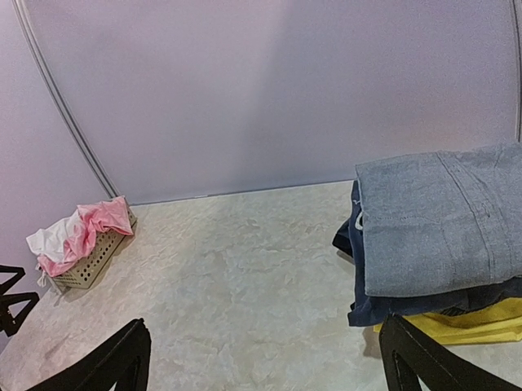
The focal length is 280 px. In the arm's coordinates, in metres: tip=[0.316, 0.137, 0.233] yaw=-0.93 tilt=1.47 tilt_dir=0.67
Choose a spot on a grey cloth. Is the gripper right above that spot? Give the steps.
Grey cloth: pixel (443, 211)
Where the gripper would land: below the image
Offset right in the image ≈ 0.156 m
Offset up in the image ≈ 0.143 m
Image right, in the arm's axes = (cos(yaw), sin(yaw)) = (cos(-0.93), sin(-0.93)) = (0.598, -0.802)
Image up, in the arm's axes = (-sin(yaw), cos(yaw)) = (0.802, 0.598)
Move = offset right * image right + offset up * image up = 0.156 * (0.598, -0.802) + 0.143 * (0.802, 0.598) = (0.208, -0.040) m
Target = tip + move = (0.316, 0.137) + (0.208, -0.040) = (0.524, 0.097) m
Length of the move = sqrt(0.208^2 + (-0.040)^2) = 0.212 m
Lined up (within 0.02 m)? 0.212 >= 0.02, so no
